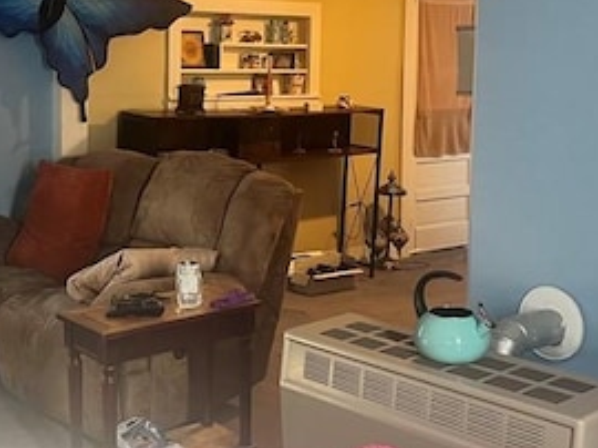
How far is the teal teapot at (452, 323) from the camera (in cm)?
263.3
